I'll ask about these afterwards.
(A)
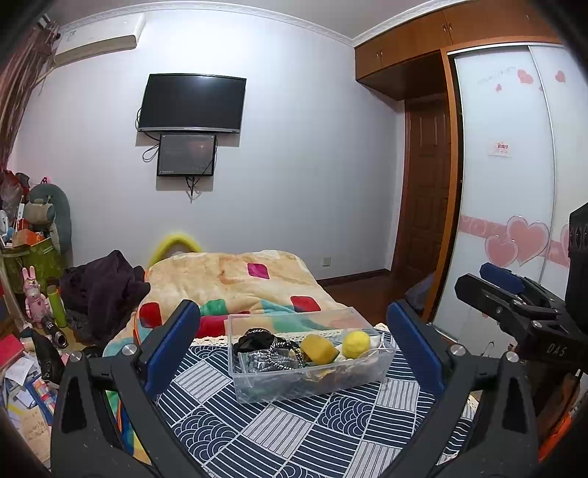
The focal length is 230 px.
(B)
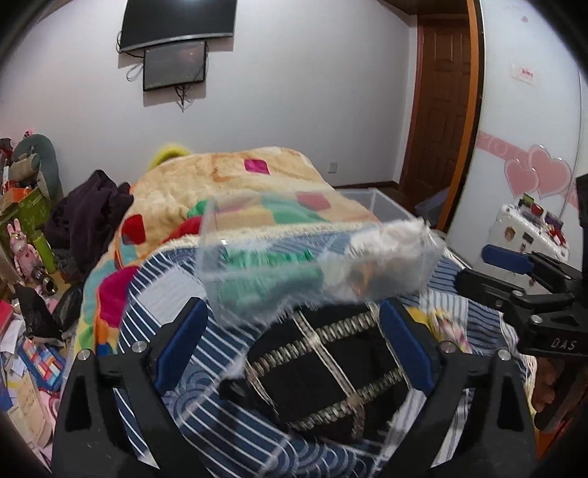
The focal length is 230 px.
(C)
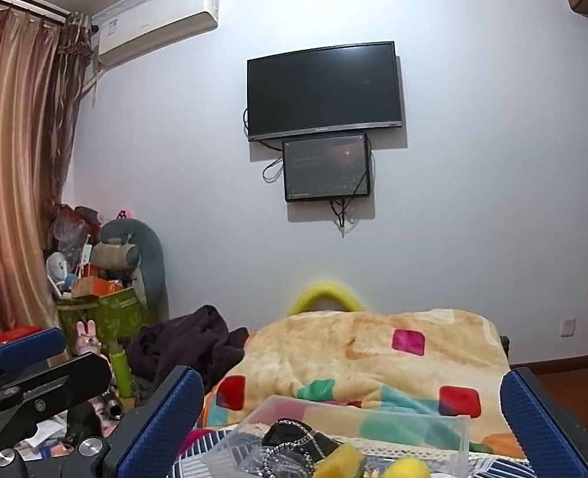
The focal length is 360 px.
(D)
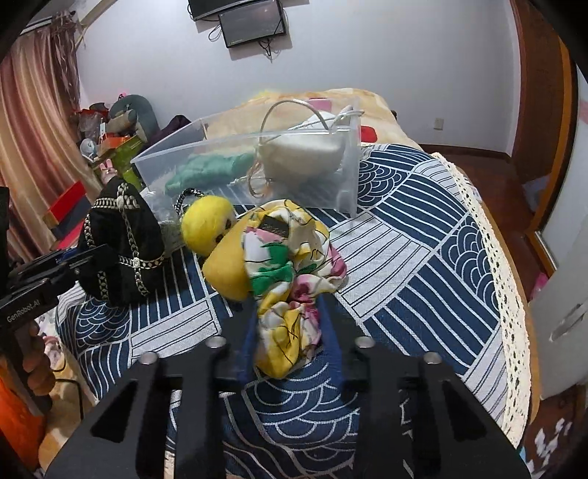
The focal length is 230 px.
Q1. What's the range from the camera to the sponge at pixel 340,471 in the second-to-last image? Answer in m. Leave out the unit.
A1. 0.25

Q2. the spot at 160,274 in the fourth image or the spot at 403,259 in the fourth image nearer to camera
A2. spot at 403,259 in the fourth image

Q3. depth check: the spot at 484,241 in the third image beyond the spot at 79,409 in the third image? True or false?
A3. true

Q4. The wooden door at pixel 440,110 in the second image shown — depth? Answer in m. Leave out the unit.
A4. 1.47

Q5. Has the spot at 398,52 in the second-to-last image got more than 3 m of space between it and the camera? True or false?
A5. false

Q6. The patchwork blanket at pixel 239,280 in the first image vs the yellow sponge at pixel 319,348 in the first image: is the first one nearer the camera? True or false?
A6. false

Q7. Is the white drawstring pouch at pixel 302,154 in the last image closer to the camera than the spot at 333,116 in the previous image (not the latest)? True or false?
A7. true

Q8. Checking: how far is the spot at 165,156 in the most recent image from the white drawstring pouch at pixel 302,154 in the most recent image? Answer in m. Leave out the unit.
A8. 0.14

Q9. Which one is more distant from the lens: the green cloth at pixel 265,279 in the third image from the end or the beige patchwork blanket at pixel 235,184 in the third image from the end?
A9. beige patchwork blanket

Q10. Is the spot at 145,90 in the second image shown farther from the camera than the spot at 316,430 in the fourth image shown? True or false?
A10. true

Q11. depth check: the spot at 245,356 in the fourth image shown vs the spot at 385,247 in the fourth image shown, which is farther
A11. spot at 385,247 in the fourth image shown

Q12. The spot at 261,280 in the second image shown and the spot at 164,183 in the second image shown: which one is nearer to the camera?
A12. spot at 261,280 in the second image shown

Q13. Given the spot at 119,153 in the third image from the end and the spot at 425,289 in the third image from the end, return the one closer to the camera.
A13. spot at 425,289 in the third image from the end

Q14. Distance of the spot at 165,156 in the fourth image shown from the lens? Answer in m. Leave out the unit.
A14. 0.20

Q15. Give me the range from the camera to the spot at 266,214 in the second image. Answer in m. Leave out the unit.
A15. 0.39

